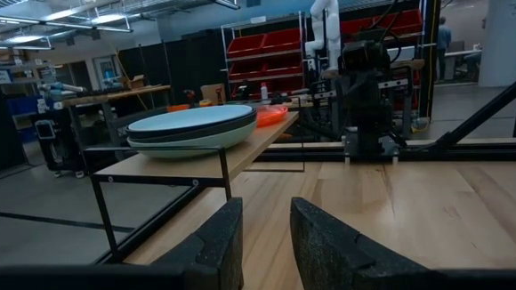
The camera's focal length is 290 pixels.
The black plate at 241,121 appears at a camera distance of 378 millimeters.
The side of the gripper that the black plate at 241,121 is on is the left.
